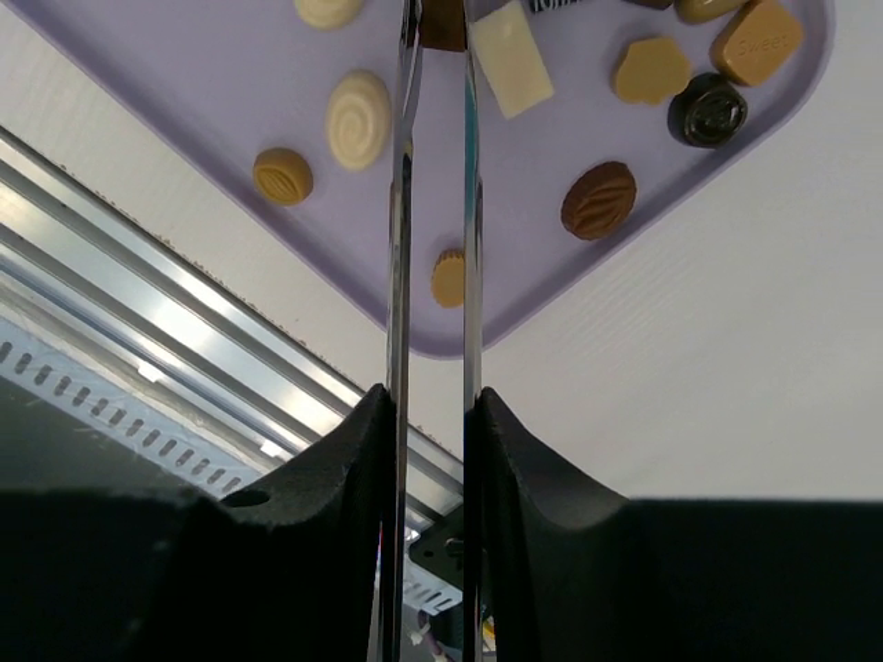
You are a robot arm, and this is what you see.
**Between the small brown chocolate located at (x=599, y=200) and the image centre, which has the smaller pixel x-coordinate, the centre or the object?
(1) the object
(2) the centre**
2

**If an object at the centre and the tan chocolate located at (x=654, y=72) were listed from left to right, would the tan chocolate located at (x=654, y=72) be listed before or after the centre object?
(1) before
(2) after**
2

